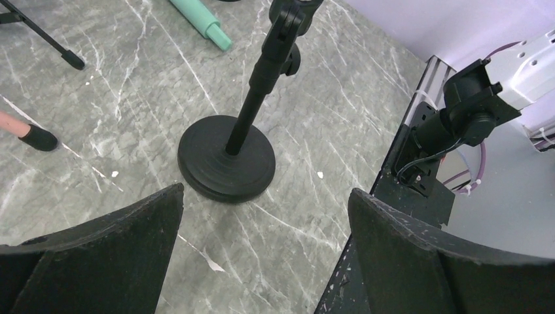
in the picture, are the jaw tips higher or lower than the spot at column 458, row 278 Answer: Higher.
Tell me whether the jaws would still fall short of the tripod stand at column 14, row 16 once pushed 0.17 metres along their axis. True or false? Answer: True.
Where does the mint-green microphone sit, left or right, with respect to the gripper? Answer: left
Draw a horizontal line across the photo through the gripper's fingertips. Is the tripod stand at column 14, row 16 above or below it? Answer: Above.
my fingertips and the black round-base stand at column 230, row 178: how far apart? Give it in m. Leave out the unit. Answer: 0.175
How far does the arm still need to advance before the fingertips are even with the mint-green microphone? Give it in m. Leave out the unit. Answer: 0.330
